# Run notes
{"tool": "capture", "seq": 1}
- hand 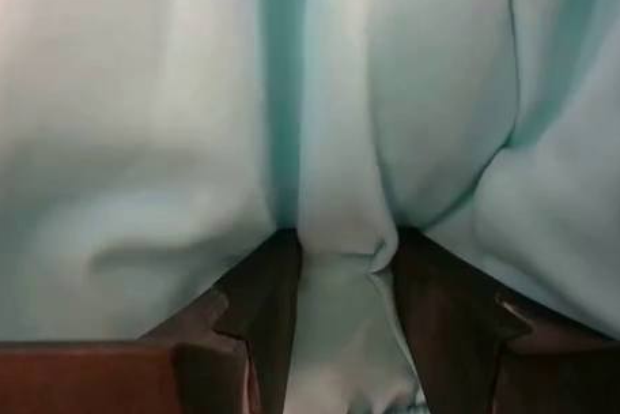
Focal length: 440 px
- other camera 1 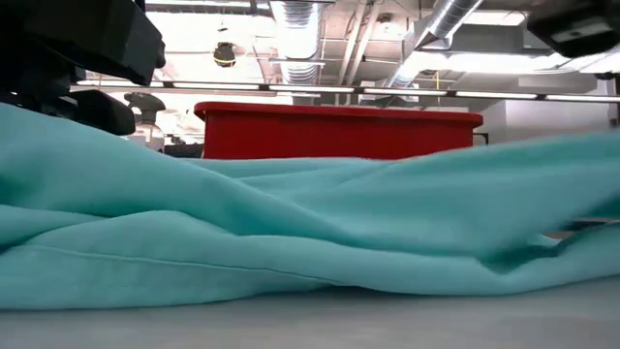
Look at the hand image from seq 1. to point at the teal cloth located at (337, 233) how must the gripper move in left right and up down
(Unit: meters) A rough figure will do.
0.00 metres to the left, then 0.01 metres up.
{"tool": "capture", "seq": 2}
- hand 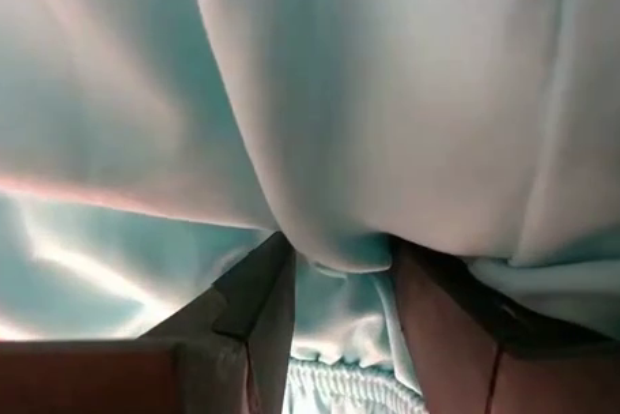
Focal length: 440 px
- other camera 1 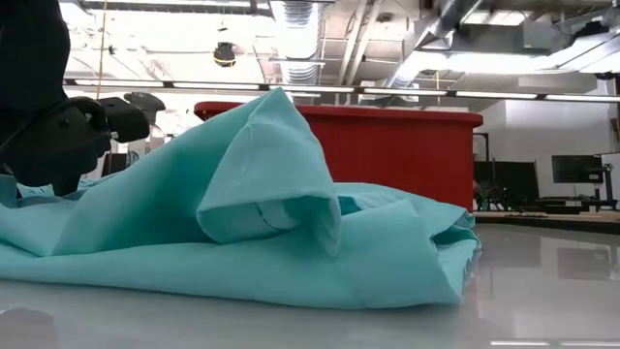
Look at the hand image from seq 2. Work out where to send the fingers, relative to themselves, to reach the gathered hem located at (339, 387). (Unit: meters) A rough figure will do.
0.00 metres to the left, then 0.04 metres down, then 0.01 metres back.
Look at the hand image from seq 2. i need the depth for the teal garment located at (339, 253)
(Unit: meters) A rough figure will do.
Roughly 0.10 metres.
